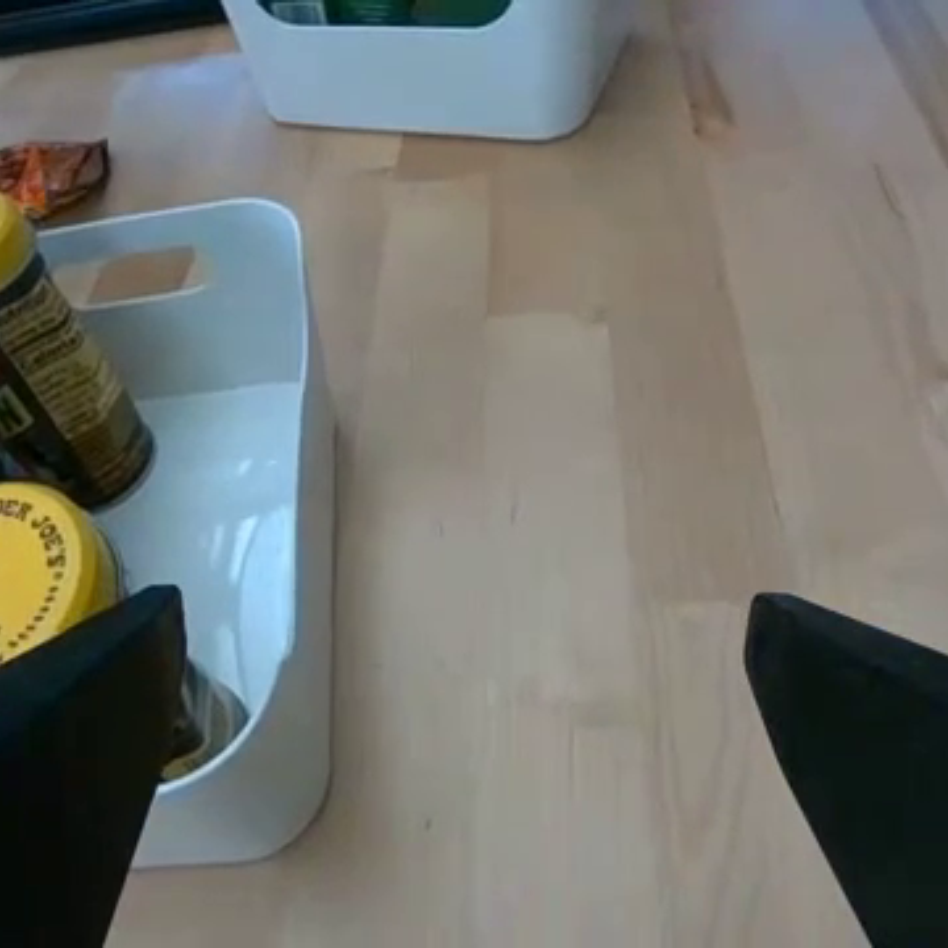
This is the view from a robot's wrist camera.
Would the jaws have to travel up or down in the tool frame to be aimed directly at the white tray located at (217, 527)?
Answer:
down
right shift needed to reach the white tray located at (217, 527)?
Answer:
no
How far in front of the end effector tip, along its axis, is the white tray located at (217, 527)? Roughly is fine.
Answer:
18 cm
